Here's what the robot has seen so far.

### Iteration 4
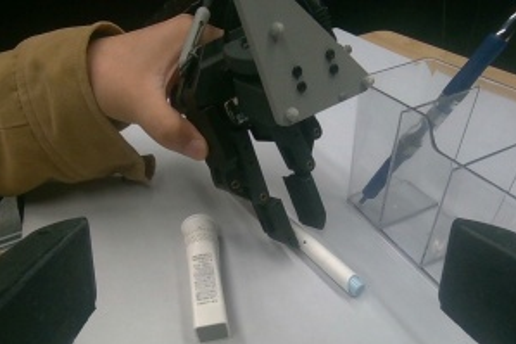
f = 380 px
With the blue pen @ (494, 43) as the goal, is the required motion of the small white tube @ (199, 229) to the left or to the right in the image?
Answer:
right
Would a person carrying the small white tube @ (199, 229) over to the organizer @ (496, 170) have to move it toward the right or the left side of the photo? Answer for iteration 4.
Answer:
right

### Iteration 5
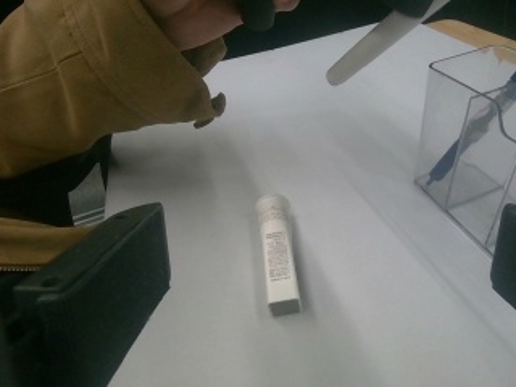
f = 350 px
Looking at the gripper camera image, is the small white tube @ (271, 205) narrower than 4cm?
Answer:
yes
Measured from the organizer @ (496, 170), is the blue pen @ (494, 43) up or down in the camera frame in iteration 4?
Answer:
up
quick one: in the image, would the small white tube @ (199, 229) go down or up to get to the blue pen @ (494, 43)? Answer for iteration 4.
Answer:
up
